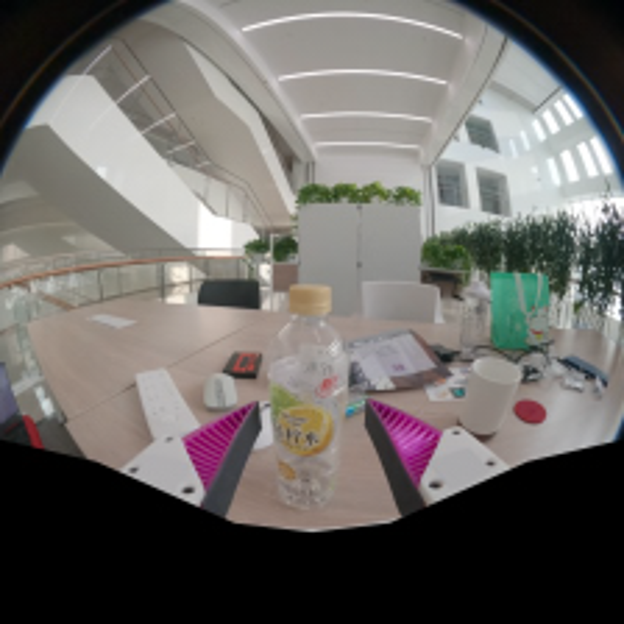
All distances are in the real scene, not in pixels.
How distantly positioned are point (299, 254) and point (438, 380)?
288.1cm

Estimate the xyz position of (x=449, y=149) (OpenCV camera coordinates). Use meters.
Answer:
(4.596, -5.398, 5.742)

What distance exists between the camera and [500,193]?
5.295 metres

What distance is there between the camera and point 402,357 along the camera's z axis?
537mm

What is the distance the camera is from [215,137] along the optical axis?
4.555 meters

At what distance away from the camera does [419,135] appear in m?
5.818

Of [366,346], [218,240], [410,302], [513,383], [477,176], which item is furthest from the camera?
[477,176]

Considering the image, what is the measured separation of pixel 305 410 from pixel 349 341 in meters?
0.606

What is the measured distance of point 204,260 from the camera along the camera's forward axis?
4364mm

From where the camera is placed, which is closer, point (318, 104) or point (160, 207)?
point (160, 207)

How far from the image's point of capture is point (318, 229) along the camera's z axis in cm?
304.0

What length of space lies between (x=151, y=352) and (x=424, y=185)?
28.673 ft

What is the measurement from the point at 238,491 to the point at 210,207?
5.677m

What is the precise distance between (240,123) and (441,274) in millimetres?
5383

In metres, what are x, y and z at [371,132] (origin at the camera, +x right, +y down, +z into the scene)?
(1.960, -5.865, 6.234)

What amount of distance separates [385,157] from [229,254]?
20.936 feet

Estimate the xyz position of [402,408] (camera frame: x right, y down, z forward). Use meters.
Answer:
(0.158, 0.170, 0.382)

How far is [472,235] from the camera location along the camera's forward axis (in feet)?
12.982

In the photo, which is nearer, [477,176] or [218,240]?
[218,240]

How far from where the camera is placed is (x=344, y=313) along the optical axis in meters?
3.133

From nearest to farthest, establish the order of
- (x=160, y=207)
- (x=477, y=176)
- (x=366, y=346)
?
(x=366, y=346), (x=160, y=207), (x=477, y=176)

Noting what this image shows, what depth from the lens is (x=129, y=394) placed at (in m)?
0.366

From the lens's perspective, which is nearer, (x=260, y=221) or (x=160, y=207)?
(x=160, y=207)
